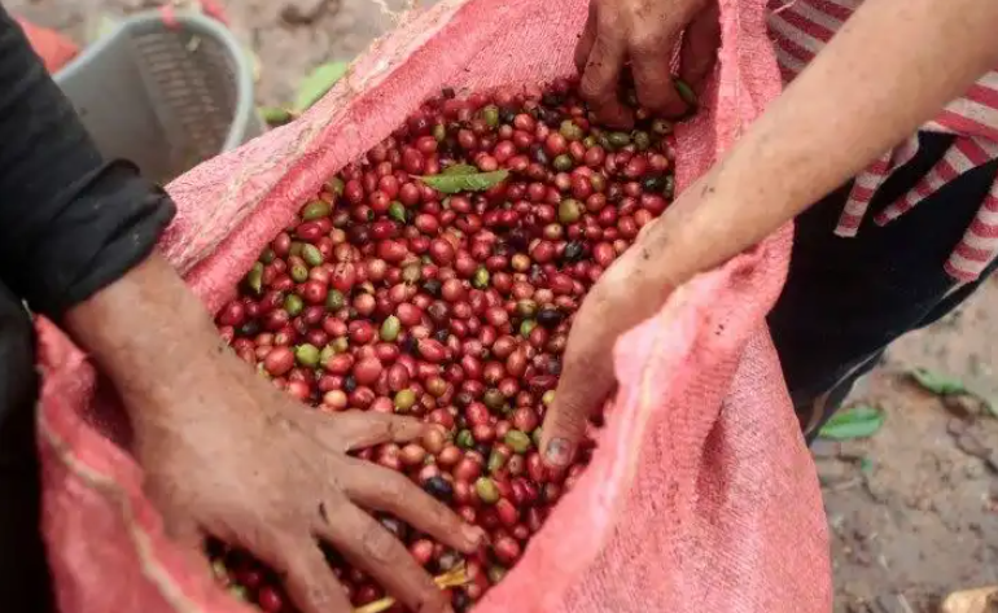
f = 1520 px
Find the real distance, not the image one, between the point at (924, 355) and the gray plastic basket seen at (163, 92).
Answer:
1.07 m
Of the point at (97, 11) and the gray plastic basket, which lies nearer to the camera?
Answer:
The gray plastic basket
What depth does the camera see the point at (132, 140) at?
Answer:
1.99 m
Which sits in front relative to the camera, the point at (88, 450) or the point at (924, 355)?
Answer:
The point at (88, 450)
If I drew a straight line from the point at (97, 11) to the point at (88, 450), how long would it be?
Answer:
1.43 m
